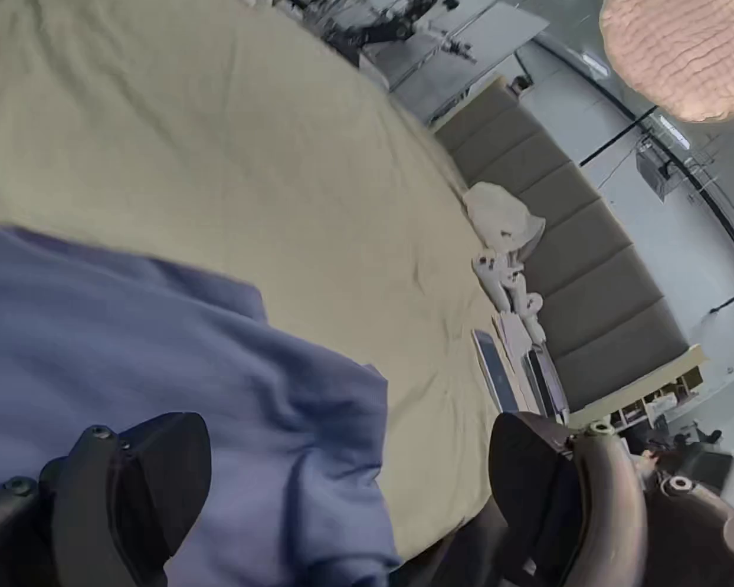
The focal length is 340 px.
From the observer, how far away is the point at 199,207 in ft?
0.694

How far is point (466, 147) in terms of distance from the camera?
1.105 metres

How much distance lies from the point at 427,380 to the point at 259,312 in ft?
0.618

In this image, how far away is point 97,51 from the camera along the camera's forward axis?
0.575ft

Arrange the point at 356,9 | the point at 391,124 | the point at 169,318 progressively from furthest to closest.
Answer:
the point at 356,9 > the point at 391,124 > the point at 169,318

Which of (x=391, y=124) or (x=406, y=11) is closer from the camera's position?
(x=391, y=124)

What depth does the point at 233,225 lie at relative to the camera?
9.07 inches

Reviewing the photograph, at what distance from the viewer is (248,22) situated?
1.530 feet

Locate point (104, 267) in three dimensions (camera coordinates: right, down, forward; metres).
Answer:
(-0.135, -0.010, 0.136)

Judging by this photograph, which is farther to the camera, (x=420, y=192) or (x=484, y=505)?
(x=420, y=192)

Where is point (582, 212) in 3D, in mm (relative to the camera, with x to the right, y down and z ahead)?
(608, -215, 800)

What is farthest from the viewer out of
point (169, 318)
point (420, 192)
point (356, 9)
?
point (356, 9)

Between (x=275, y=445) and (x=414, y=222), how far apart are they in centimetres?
42.5

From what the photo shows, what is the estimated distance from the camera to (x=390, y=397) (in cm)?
26.8

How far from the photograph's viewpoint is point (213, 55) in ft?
1.041

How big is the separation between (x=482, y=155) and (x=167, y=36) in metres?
1.031

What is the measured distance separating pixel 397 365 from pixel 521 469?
0.217m

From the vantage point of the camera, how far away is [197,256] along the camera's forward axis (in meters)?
0.194

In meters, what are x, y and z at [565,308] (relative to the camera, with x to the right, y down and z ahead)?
(0.534, 0.050, 0.804)

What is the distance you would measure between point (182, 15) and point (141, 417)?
0.505 m

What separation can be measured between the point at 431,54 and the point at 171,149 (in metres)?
3.712

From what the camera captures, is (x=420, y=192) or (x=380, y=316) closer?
(x=380, y=316)

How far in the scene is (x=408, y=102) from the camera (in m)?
2.959
